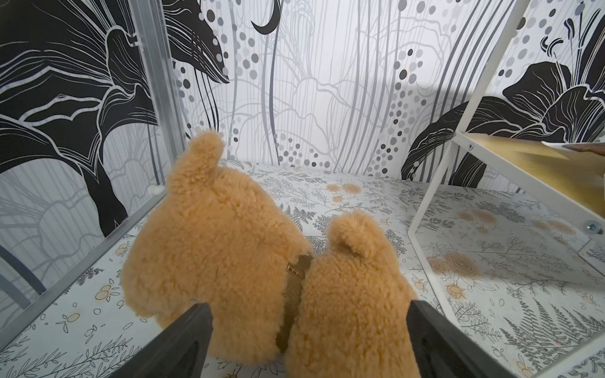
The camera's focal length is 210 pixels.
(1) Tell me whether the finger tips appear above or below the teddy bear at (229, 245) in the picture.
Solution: Below
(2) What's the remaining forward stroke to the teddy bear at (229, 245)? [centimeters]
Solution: 5.2 centimetres
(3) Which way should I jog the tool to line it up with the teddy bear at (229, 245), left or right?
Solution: Left
